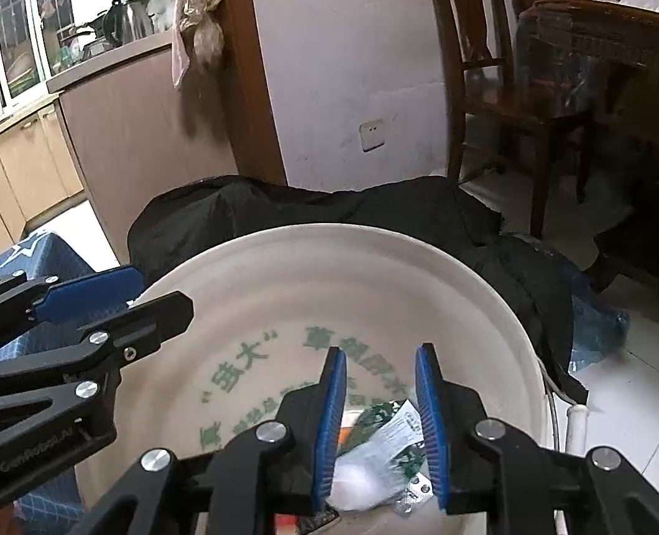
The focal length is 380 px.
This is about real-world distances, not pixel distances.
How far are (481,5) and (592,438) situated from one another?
140.7 centimetres

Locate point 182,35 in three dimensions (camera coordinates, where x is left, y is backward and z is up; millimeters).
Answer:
(413, -824, 607)

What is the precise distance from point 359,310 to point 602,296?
0.917m

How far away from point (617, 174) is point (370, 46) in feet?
3.293

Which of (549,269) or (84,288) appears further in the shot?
(549,269)

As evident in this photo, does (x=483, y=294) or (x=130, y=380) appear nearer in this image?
(x=483, y=294)

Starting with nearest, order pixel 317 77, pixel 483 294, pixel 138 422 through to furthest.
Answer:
1. pixel 483 294
2. pixel 138 422
3. pixel 317 77

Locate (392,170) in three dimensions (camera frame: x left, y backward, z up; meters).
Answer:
(-0.215, -1.284, 0.338)

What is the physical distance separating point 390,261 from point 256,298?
111mm

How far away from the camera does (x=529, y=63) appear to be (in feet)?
3.917

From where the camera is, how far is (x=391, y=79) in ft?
3.634

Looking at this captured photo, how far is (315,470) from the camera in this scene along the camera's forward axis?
0.240ft

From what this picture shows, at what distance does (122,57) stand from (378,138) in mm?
869

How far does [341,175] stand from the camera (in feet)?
3.885

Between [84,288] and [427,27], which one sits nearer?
[84,288]

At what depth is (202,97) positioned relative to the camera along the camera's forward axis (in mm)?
1102

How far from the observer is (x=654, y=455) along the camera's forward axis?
1.603 feet

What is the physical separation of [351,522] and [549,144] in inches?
43.03

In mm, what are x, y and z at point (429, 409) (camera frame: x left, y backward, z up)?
(-24, -88, -36)

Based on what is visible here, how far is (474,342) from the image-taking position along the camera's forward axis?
0.207 meters

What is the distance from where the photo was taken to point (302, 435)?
8.3cm

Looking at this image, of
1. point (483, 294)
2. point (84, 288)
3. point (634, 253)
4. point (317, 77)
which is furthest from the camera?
point (317, 77)

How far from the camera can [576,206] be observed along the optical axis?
1175mm
